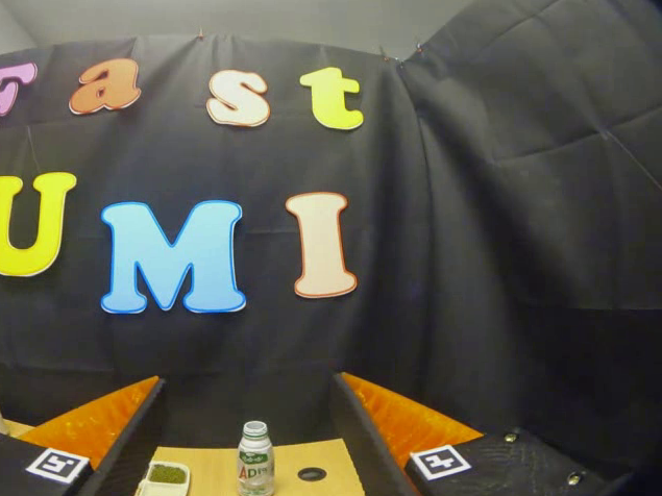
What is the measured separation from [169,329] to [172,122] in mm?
589

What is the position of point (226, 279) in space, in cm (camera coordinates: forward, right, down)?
(74.5, -23.4, 8.4)

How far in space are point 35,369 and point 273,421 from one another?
0.61 m

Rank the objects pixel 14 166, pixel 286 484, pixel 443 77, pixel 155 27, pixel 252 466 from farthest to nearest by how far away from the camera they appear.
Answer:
pixel 155 27 → pixel 443 77 → pixel 14 166 → pixel 286 484 → pixel 252 466

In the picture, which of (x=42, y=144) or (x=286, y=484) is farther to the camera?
(x=42, y=144)

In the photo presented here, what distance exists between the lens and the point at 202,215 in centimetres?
74.3

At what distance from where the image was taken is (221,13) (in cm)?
157.9

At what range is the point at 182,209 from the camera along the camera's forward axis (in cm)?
72.7

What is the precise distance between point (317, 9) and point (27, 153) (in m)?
1.96

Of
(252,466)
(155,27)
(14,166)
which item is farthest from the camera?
(155,27)

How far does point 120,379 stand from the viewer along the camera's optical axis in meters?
0.62

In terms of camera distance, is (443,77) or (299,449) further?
(443,77)

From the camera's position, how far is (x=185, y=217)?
727 mm

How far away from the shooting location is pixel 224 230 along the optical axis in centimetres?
75.8

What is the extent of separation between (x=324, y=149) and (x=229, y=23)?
1.68 meters

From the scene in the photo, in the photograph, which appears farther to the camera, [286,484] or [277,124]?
[277,124]

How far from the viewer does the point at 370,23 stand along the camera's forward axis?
1.80 meters

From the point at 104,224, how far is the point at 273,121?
530mm

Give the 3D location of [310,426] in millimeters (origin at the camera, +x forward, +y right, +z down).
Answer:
(758, -28, 518)

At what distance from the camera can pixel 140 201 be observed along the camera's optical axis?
0.69 m

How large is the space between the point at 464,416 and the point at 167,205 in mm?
936

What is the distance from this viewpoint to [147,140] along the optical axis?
2.334ft

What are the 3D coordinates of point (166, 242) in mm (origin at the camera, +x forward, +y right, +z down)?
(704, -367, -15)
